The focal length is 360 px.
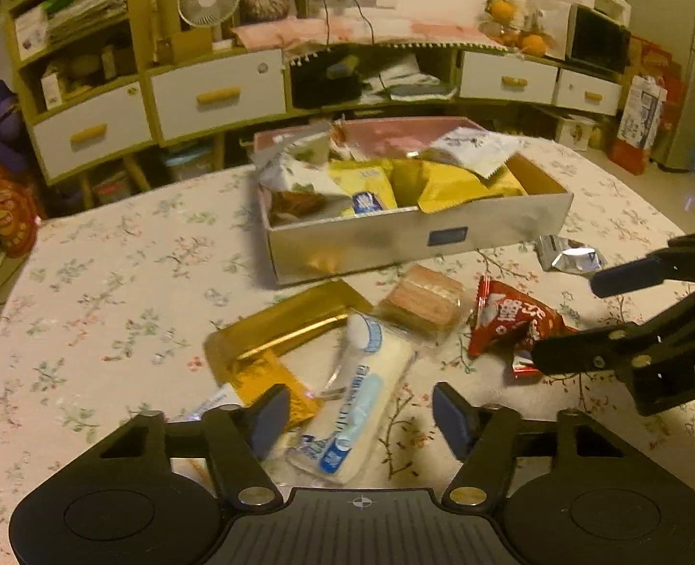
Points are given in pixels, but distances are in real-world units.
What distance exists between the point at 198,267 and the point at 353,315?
14.3 centimetres

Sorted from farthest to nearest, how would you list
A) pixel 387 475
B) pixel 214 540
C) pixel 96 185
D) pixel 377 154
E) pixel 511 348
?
pixel 96 185 → pixel 377 154 → pixel 511 348 → pixel 387 475 → pixel 214 540

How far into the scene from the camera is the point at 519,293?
19.2 centimetres

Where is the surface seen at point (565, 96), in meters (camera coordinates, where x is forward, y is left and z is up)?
(1.121, -0.862, 0.767)

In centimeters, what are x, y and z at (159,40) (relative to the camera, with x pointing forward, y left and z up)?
(71.7, 51.4, 66.0)

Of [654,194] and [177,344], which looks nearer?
[177,344]

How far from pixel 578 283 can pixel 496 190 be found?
10.3cm

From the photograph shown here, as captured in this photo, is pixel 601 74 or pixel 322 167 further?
pixel 601 74

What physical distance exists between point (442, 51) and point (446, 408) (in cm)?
121.0

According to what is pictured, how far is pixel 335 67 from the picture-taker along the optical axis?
2.897 feet

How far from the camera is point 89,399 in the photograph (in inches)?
7.18

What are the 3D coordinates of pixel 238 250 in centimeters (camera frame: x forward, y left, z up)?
(28.5, 8.9, 2.6)

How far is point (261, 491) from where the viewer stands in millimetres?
60

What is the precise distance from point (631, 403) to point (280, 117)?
1036mm

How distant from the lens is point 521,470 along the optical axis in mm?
144

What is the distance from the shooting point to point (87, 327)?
22.7 centimetres

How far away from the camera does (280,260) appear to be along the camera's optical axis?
9.17 inches

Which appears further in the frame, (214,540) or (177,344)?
(177,344)

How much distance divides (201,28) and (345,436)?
1.039 m

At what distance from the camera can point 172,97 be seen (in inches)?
31.53

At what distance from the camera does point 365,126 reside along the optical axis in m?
0.377

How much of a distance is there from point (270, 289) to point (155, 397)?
0.356 ft

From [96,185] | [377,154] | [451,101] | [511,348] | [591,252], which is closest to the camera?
[511,348]
